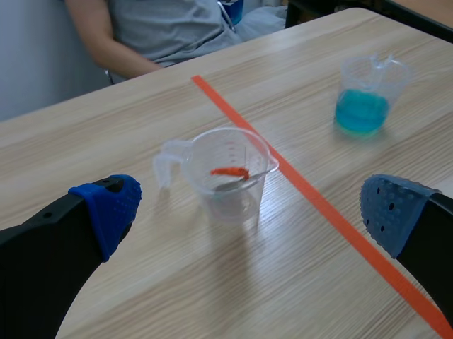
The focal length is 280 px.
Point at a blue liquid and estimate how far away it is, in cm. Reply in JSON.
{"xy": [362, 111], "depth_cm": 39.8}
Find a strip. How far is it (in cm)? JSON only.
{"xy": [398, 282], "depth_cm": 29.2}
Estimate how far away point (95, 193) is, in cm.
8.5
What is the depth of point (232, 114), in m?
0.465
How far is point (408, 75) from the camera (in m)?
0.375
